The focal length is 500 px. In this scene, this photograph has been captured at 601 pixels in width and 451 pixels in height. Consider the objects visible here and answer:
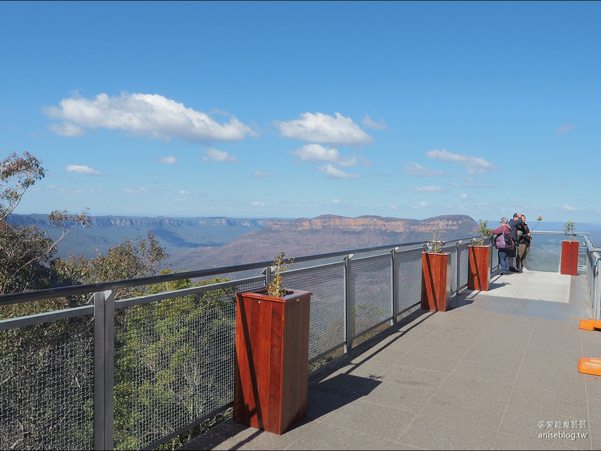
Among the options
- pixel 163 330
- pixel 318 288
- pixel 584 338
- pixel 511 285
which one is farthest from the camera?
pixel 511 285

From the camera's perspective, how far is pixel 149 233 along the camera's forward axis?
30.7 metres

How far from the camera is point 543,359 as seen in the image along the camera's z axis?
234 inches

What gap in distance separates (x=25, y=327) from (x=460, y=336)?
5.80 m

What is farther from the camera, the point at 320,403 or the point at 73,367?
the point at 320,403

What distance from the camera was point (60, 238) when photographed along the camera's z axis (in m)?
25.6

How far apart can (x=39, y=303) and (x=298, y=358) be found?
38.4 feet

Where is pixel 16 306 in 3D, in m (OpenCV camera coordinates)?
(-7.18, 2.05, 12.32)

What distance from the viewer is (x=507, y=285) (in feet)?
41.2

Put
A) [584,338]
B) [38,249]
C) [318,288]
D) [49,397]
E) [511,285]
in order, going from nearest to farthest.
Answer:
1. [49,397]
2. [318,288]
3. [584,338]
4. [511,285]
5. [38,249]

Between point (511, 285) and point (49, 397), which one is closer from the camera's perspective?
point (49, 397)

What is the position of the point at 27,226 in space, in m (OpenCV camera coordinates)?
(-13.21, 0.04, 23.65)

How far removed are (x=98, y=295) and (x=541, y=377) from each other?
4557 millimetres

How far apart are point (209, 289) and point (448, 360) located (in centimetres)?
328

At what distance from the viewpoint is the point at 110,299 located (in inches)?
116

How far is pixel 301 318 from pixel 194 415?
109cm

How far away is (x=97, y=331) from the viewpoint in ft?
9.58

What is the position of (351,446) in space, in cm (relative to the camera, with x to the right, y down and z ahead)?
(36, 157, 354)

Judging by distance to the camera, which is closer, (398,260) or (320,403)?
(320,403)

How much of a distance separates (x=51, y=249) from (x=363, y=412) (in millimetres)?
24266

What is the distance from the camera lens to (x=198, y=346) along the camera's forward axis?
3.74 m

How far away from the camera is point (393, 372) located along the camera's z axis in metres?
5.26

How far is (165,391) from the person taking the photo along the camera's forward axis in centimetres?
347
